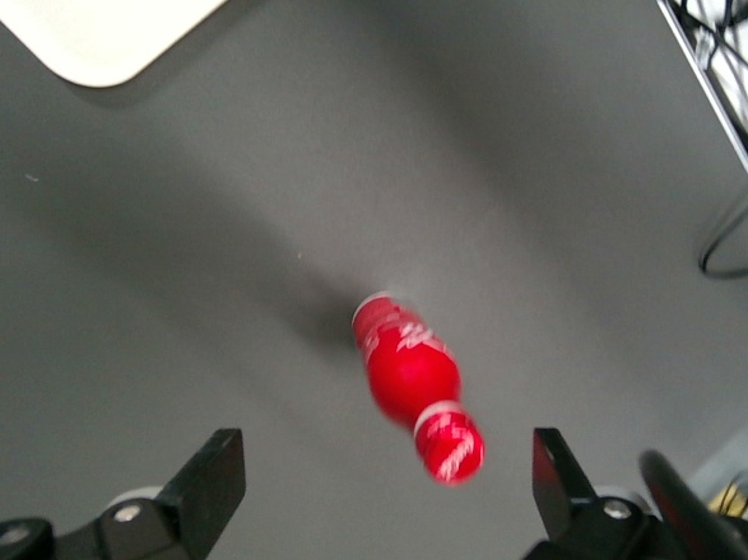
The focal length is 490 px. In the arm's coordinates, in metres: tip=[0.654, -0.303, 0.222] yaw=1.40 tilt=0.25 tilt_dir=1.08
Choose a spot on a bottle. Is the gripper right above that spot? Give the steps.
Bottle: pixel (414, 381)
Spot straight below the gripper: (332, 283)
Error right in the picture: about 0.024 m
Error up in the picture: about -0.011 m
Picture right, in the arm's axes = (cos(yaw), sin(yaw)) = (cos(1.40), sin(1.40)) = (0.170, 0.985)
Picture up, in the arm's axes = (-sin(yaw), cos(yaw)) = (-0.985, 0.170)
Move = error right * picture right + error up * picture up = 0.024 * (0.170, 0.985) + (-0.011) * (-0.985, 0.170) = (0.015, 0.022) m
Target = tip + move = (0.654, -0.303) + (0.015, 0.022) = (0.669, -0.281) m
Distance to move = sqrt(0.015^2 + 0.022^2) = 0.027 m
Lined up (within 0.02 m)? 0.027 >= 0.02, so no
